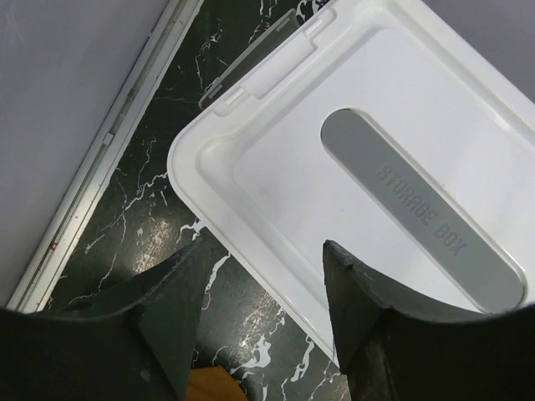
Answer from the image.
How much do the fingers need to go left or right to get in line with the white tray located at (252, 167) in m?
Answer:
0.010 m left
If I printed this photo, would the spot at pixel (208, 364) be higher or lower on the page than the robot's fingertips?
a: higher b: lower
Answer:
b
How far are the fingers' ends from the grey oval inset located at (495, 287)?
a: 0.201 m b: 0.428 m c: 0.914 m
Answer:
a
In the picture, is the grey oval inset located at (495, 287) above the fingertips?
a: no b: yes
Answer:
a
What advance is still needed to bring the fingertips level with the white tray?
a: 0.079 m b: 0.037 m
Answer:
a
